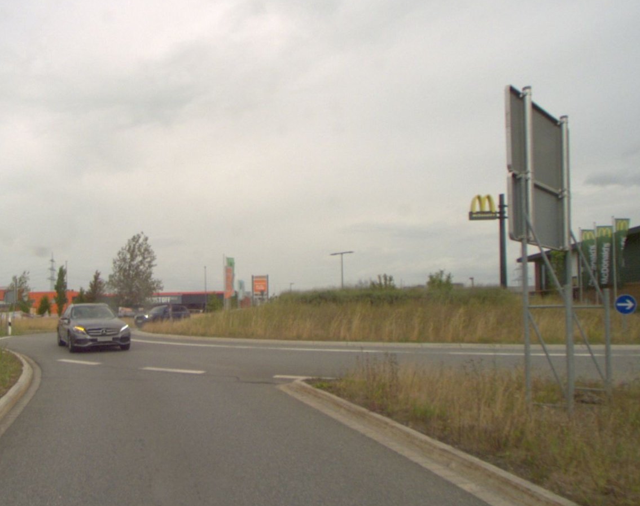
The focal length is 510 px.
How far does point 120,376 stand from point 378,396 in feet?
17.9

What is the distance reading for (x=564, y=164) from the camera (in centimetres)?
750

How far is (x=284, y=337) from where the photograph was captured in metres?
17.7

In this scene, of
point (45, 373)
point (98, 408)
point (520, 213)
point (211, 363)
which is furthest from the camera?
point (211, 363)

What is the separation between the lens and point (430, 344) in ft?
55.1

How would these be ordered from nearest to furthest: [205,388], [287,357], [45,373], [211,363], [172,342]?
1. [205,388]
2. [45,373]
3. [211,363]
4. [287,357]
5. [172,342]

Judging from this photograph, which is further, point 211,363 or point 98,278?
point 98,278

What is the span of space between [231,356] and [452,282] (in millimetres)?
13578

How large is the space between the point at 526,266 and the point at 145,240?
57.7m

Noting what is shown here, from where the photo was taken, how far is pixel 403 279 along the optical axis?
2772cm

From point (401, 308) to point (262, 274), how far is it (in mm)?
56529

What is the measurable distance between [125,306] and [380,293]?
4105 cm

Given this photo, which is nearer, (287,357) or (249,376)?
(249,376)

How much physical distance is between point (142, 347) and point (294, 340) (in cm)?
501

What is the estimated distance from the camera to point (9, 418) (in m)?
6.24

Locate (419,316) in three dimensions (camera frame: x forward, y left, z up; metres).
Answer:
(20.45, -3.30, -2.40)

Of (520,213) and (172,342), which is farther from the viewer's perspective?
(172,342)

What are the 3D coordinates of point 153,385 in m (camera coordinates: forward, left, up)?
(9.05, 3.11, -2.48)

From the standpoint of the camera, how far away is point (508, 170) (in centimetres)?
600

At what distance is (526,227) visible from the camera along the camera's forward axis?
20.3 ft

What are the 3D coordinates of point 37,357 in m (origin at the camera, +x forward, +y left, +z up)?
(13.01, 8.05, -2.94)

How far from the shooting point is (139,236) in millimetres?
58782

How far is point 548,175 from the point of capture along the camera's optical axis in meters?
7.00
